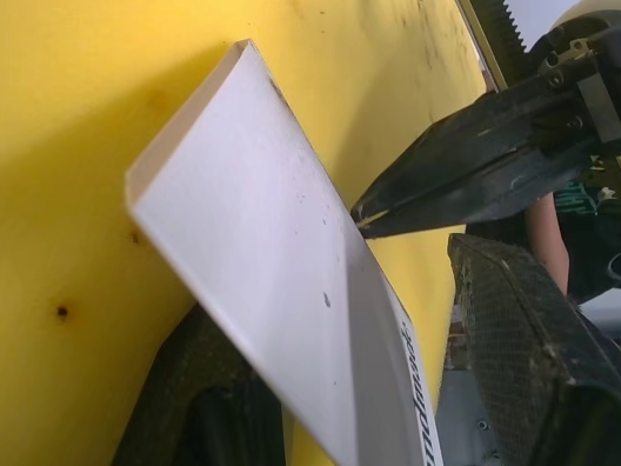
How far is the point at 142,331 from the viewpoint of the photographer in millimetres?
73

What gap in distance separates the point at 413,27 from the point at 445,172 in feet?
0.550

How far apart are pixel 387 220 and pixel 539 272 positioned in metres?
0.054

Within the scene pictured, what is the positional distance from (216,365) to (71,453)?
2.3 centimetres

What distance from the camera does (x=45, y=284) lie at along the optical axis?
2.52 inches

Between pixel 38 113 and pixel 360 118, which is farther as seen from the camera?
pixel 360 118

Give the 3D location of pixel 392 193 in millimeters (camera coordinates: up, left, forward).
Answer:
(10, -22, 122)

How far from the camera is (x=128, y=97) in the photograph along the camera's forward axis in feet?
0.258

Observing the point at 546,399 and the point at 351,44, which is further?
the point at 351,44

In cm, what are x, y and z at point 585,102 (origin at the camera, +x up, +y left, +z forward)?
(3.6, -7.6, 12.3)

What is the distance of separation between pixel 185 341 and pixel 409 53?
20.9 centimetres

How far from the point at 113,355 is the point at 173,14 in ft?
0.212

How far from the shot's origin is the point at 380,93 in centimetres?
18.7

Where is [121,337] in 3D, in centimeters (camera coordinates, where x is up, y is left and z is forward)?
(-1.5, 2.8, 7.1)

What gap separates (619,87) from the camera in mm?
119

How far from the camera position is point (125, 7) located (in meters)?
0.081

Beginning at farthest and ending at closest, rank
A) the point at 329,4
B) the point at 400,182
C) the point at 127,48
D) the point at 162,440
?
the point at 329,4 → the point at 400,182 → the point at 127,48 → the point at 162,440

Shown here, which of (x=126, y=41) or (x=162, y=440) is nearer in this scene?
(x=162, y=440)

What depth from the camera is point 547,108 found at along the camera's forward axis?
0.125 m

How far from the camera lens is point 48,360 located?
0.064 metres

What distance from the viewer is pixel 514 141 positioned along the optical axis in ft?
0.400

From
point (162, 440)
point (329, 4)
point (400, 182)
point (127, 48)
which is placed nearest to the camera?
point (162, 440)
